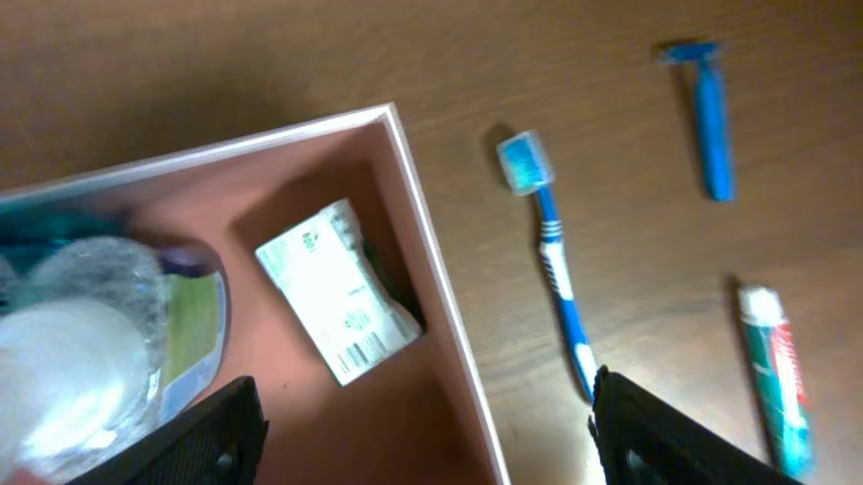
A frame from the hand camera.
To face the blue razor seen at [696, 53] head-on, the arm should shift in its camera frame up.
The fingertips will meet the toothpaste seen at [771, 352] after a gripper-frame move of 24.0 cm to the right, 13.2 cm down and 17.1 cm forward.
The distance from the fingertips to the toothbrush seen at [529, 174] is 20.6 cm.
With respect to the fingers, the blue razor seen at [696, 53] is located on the right.
